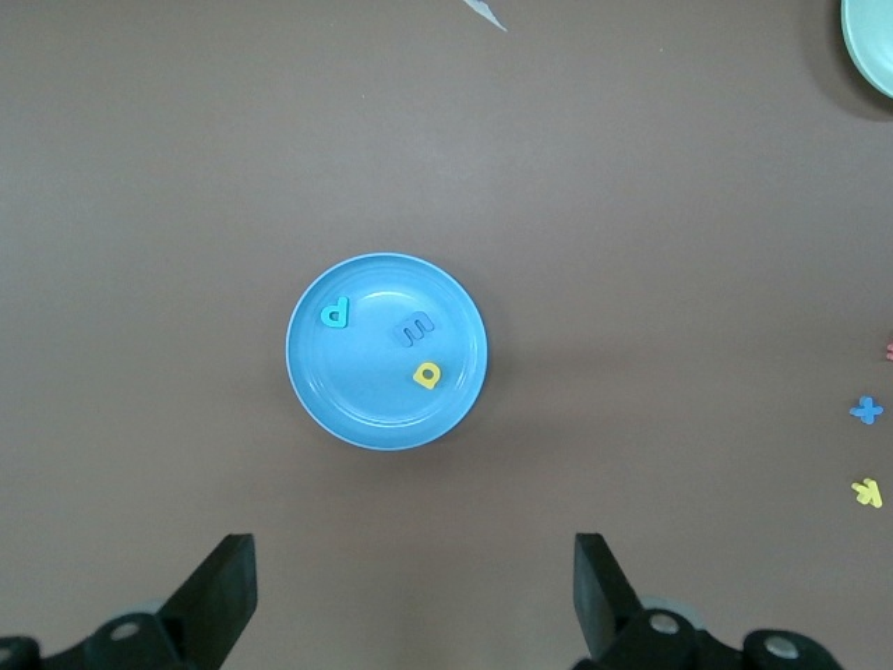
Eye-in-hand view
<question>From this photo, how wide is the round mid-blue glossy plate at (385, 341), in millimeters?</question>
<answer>196mm.</answer>
